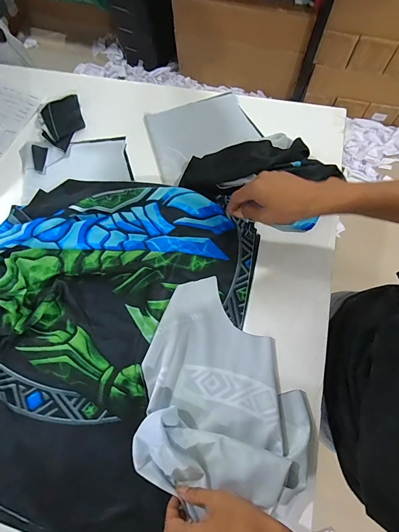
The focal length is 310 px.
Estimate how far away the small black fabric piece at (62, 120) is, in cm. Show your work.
Edge pixels: (65, 96), (65, 152)
Physical size ≈ 11.3 cm
Apparent size = 152 - 96 = 56 px
Distance from the camera = focal length × physical size / apparent size = 310 × 11.3 / 56 = 62.6 cm
